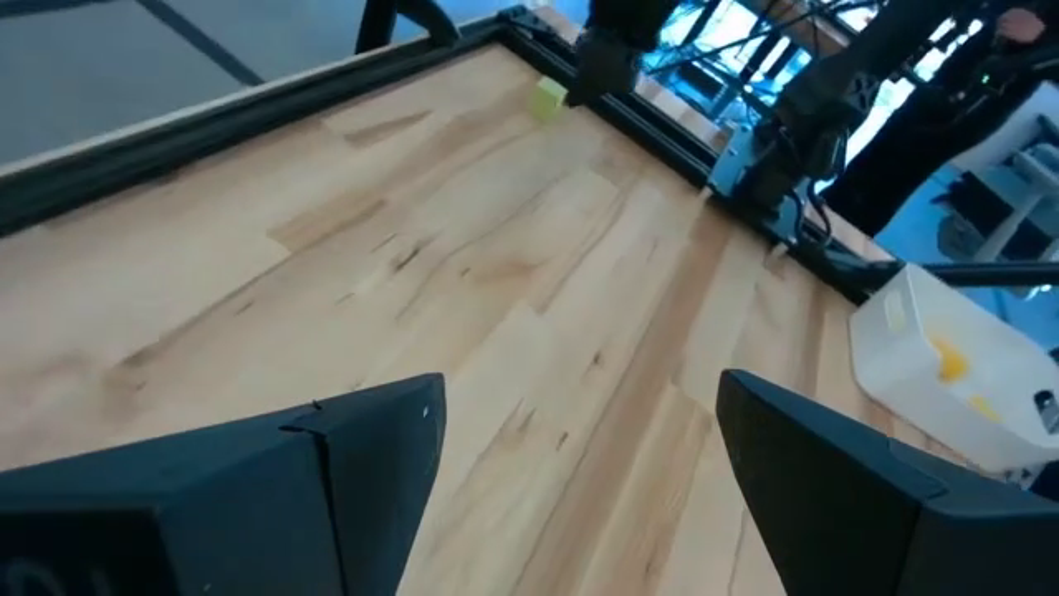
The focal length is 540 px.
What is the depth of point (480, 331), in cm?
37.4
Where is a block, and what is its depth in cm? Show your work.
Location: (550, 91)
Opposite edges: (537, 119), (555, 84)
Size in the image = sqrt((555 - 537)**2 + (119 - 84)**2) = 39 px
True size ~ 4.1 cm
Depth = focal length * true size / size in the image = 540 * 4.1 / 39 = 56.8 cm
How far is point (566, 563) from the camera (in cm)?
30.2
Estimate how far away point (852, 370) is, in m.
0.540
